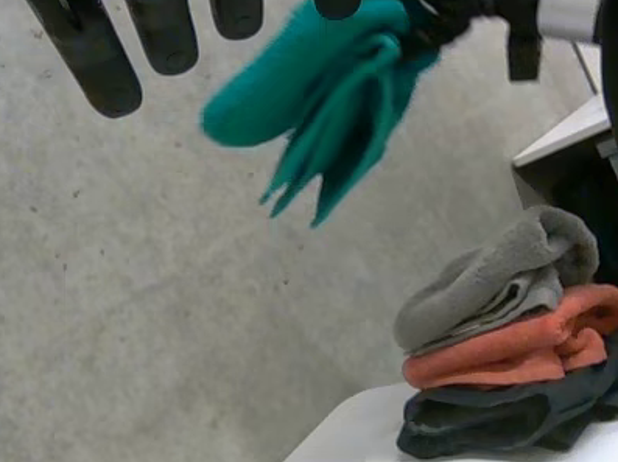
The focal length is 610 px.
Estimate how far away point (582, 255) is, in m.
0.638
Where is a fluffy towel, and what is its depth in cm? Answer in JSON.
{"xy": [545, 254], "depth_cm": 55.6}
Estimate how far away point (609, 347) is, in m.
0.600
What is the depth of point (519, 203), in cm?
170.8
